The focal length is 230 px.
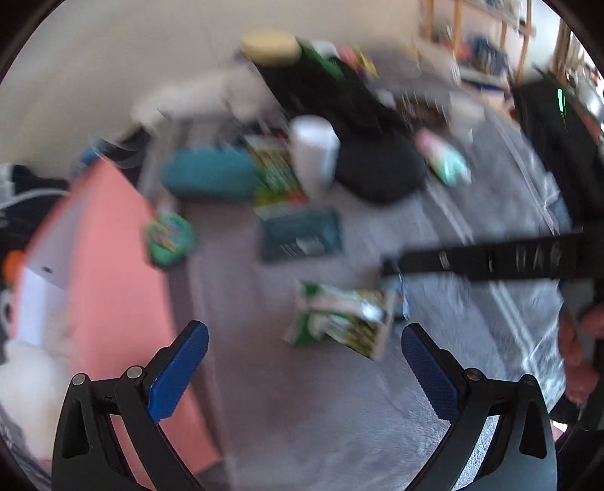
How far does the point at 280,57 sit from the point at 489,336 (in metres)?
0.437

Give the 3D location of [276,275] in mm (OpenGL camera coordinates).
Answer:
(-25, -20, -225)

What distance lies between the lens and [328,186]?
10.00 inches

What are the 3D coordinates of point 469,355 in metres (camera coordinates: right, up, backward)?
(0.148, -0.089, -0.154)

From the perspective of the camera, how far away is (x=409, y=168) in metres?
0.222

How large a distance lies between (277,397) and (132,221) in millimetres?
251

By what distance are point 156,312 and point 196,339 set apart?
0.159 meters

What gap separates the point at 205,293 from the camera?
0.229 meters

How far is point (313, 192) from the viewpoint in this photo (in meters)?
0.252

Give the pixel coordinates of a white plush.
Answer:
(22, 377)

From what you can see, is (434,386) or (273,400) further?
(273,400)

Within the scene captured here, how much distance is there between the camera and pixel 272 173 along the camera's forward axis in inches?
9.14

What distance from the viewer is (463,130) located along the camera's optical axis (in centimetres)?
25.9

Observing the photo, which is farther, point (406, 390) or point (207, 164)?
point (207, 164)

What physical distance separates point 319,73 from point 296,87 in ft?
0.136

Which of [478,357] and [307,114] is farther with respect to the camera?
[307,114]

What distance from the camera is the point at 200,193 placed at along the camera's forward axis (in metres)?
0.250

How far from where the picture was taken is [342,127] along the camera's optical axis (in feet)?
0.842
